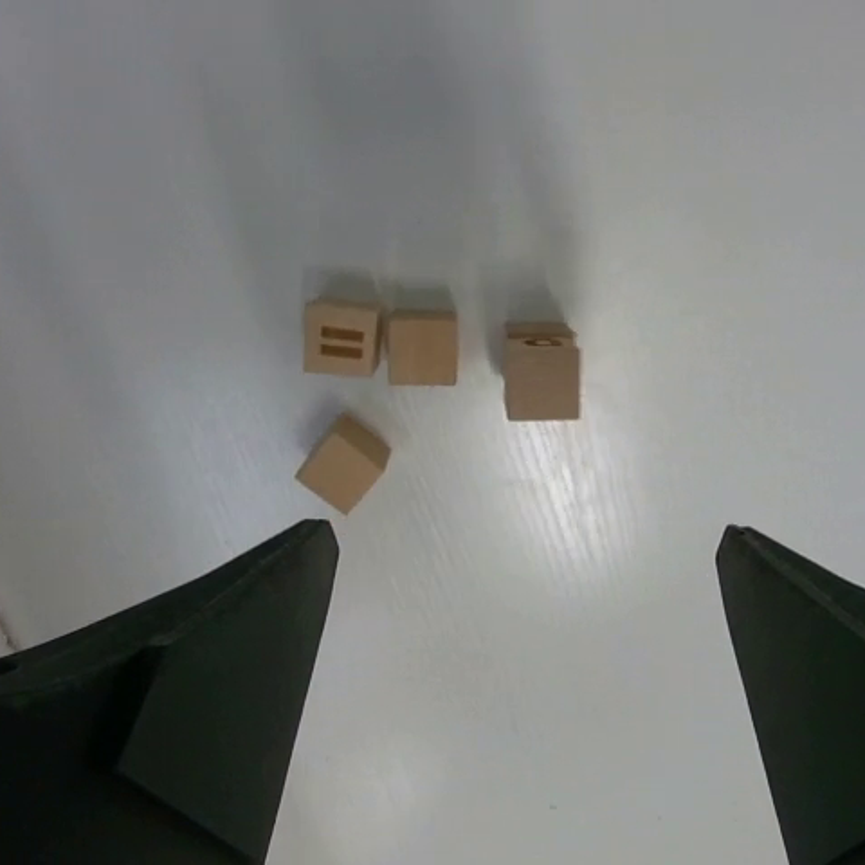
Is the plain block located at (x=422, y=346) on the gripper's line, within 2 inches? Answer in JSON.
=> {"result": false}
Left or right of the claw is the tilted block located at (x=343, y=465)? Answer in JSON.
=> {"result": "left"}
